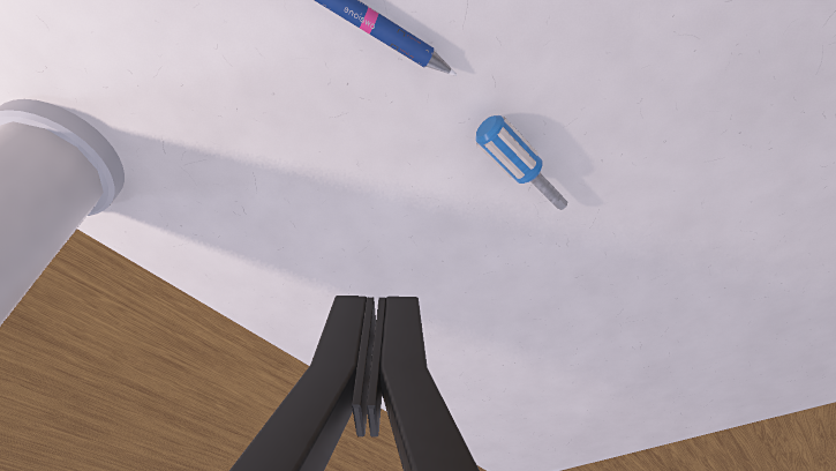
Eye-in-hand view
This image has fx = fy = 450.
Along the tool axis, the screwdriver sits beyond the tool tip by 0.222 metres.
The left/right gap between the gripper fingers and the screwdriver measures 0.076 metres right.
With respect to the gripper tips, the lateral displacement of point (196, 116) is 0.152 metres left.
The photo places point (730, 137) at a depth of 0.331 metres.
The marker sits 0.226 metres from the gripper's fingertips.
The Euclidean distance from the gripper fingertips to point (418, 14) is 0.239 metres.
